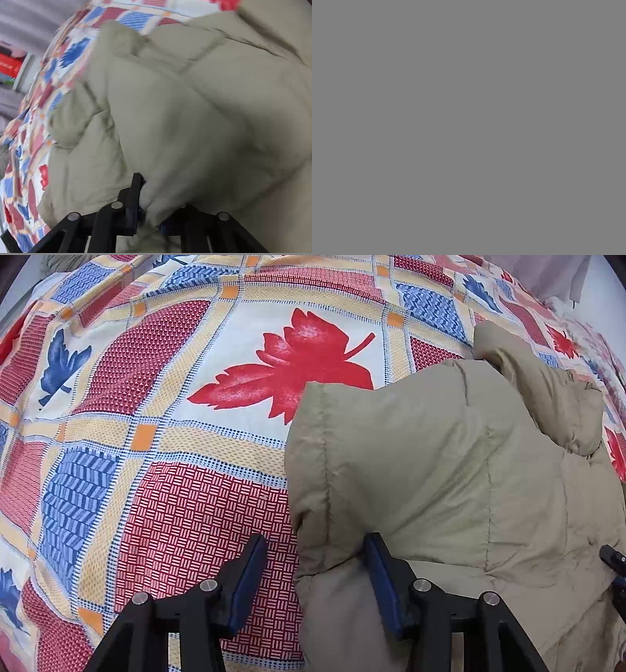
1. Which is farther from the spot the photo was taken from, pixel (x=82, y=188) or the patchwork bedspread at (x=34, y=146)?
patchwork bedspread at (x=34, y=146)
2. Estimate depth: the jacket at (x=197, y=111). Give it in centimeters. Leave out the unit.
9.4
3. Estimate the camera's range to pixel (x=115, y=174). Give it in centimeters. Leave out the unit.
13.0
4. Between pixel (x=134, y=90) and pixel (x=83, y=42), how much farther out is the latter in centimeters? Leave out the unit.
24.2
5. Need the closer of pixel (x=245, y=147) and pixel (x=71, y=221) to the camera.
pixel (x=71, y=221)
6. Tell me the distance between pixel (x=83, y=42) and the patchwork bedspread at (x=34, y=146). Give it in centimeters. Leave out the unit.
37.8
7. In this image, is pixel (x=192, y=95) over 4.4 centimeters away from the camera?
Yes.
